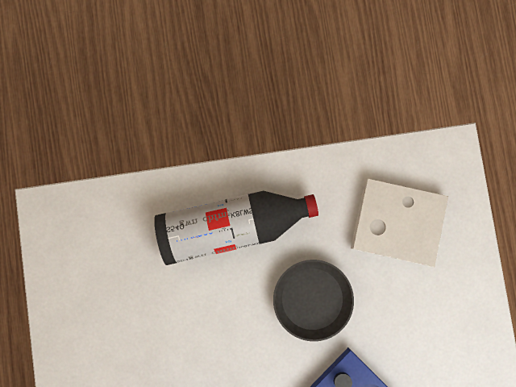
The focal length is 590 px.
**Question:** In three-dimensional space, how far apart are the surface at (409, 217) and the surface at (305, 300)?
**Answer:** 18.3cm.

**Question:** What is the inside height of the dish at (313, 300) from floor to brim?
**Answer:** 2.1cm.

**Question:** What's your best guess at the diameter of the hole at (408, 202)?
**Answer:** 1.6cm.

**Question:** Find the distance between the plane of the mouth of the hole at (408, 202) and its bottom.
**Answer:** 0.6cm.

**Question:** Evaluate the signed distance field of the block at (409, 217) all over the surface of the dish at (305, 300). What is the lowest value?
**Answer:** 3.3cm.

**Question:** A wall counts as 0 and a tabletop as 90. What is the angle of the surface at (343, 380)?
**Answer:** 90 deg.

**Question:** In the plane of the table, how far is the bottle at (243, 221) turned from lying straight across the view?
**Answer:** 13 deg.

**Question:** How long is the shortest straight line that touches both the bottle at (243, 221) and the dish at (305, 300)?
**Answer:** 4.1cm.

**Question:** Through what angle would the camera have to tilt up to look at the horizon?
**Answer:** 84 deg.

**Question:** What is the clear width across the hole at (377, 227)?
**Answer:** 2.2cm.

